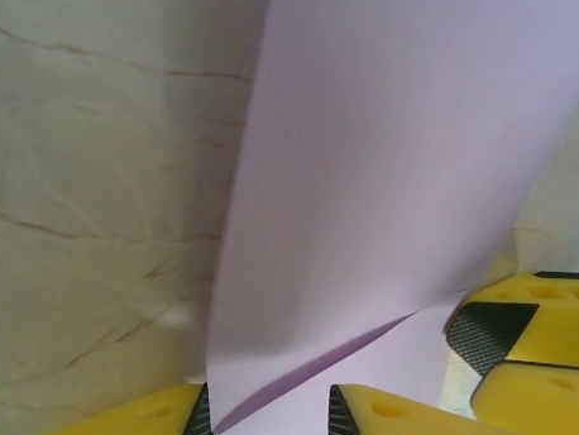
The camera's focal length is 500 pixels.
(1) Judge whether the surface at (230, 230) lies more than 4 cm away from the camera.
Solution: yes
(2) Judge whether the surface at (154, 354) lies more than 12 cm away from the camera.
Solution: no
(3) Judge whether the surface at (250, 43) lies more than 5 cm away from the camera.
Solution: yes
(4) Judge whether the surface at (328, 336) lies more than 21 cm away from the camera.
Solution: no
